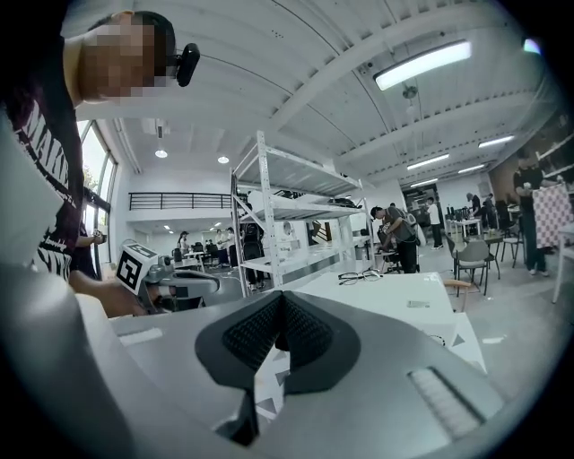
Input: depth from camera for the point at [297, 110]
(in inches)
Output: 54.3 in
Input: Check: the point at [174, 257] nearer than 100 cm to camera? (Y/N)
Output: N
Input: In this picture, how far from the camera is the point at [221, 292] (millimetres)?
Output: 2445 mm
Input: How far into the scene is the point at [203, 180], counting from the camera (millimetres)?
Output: 5954 mm
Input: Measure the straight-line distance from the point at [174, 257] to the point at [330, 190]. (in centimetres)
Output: 274.5 cm
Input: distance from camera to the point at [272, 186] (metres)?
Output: 1.636 m
